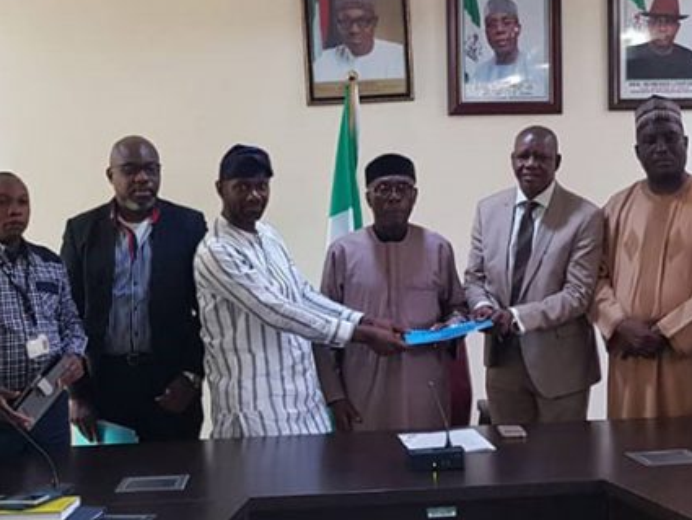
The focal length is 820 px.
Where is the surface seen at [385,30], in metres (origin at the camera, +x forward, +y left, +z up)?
(4.15, -0.20, 1.16)

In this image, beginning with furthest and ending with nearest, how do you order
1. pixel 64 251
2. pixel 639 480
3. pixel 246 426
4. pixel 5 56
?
pixel 5 56
pixel 64 251
pixel 246 426
pixel 639 480

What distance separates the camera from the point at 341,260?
2.97m

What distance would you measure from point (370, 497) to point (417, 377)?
933mm

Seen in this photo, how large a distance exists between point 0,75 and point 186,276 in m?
1.93

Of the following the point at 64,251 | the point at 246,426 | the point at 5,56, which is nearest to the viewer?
the point at 246,426

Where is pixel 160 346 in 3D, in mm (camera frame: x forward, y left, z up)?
(2899, 651, -302)

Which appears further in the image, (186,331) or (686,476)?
(186,331)

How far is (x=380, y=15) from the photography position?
414 cm

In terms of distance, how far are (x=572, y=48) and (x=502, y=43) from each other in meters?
0.37

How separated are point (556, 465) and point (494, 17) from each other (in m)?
2.74

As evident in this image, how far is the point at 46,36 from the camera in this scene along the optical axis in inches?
163

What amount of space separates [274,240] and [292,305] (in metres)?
0.39

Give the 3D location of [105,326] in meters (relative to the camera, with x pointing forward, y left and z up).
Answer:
(2.93, 0.85, -0.24)

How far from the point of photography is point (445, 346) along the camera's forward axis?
2.91 m

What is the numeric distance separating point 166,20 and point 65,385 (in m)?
2.21

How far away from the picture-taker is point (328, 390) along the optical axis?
2815mm

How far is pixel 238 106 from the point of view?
4159 mm

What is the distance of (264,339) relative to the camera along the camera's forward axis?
8.57 feet

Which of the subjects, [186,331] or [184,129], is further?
[184,129]

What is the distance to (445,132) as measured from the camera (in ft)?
13.8

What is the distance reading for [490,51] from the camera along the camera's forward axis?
4184mm

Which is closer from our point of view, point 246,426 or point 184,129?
point 246,426
